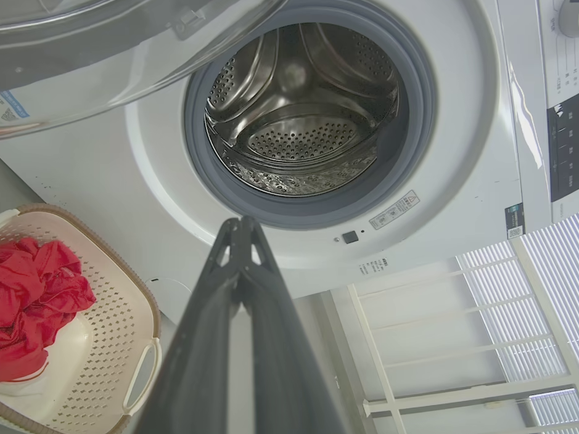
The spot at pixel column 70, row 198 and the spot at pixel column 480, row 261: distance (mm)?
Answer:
approximately 1819 millimeters
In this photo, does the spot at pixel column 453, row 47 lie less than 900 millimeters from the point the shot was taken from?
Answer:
yes
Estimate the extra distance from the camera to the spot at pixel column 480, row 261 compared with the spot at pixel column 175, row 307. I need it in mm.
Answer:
approximately 1012 millimeters
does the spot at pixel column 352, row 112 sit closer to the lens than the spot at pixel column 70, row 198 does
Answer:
no
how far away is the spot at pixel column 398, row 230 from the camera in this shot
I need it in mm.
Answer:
approximately 530 millimeters
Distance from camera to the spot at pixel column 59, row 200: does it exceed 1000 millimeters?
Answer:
no
